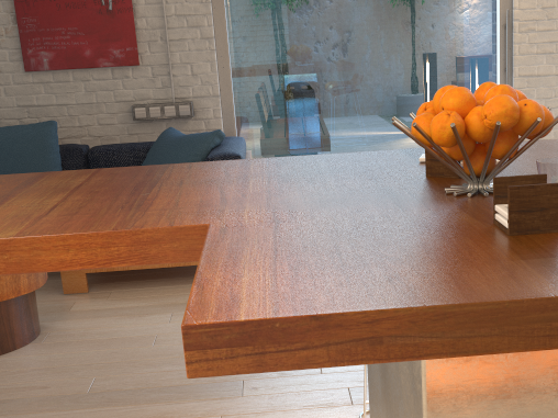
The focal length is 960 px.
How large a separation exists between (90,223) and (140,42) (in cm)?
484

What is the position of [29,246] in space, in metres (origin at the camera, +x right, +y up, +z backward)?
(-0.47, -0.08, -1.88)

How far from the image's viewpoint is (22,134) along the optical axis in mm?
6184

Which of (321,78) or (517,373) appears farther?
(321,78)

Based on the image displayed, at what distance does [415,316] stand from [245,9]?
5.72 m

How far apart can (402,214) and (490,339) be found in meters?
0.65

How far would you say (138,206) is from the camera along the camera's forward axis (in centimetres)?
213

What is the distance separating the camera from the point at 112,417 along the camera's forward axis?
3386 millimetres

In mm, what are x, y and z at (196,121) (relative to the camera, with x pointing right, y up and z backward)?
(-556, 580, -6749)

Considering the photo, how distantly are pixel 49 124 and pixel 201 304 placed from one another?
5.14 metres

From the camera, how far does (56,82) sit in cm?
669

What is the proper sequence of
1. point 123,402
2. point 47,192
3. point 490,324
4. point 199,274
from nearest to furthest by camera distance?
point 490,324, point 199,274, point 47,192, point 123,402

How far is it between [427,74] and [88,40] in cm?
228

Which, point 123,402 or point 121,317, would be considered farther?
point 121,317

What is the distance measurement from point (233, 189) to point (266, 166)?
391 mm

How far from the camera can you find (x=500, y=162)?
77.1 inches

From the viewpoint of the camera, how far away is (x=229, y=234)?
69.4 inches

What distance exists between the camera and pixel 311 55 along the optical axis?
22.3 feet

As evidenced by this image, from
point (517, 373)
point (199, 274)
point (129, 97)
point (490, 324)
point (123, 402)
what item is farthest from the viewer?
point (129, 97)

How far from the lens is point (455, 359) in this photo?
156cm

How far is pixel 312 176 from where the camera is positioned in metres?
2.43

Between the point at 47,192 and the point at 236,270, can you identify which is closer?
the point at 236,270

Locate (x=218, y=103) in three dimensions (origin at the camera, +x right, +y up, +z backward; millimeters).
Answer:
(-405, 697, -6733)
